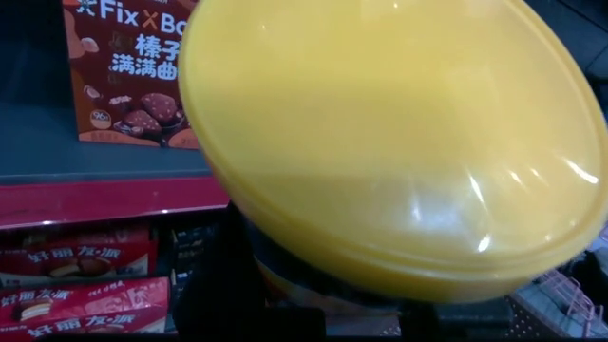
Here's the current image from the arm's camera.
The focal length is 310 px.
Depth comparison of point (161, 293) and point (86, 157): the farther is point (161, 293).
Of point (161, 36) and point (26, 282), the camera is closer to point (161, 36).
Point (171, 232) has a depth from the camera of 62.9 cm.
Of the two, point (55, 68) and point (182, 229), the farther is point (182, 229).
The real-world distance between point (86, 157) and point (161, 293) is approximately 30.3 cm.
A string stretched from point (55, 68) to point (171, 232) would measure 33.8 cm.
Taking depth into account, point (182, 229) and point (26, 282) are 27.3 cm apart.
